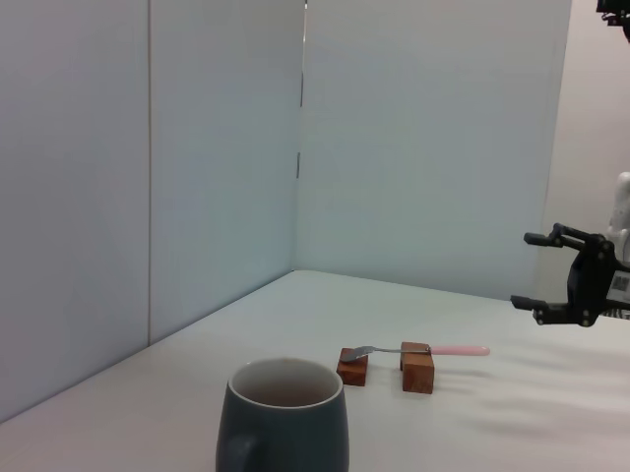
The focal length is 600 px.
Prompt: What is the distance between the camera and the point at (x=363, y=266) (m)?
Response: 1.036 metres

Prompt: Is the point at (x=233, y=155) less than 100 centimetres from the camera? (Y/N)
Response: Y

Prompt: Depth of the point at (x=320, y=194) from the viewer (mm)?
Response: 1040 millimetres

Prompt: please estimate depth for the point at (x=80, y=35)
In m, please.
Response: 0.537 metres

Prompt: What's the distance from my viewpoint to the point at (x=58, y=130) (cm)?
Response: 52.6 centimetres

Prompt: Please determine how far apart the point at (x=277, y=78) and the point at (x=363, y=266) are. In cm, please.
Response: 34.8 centimetres

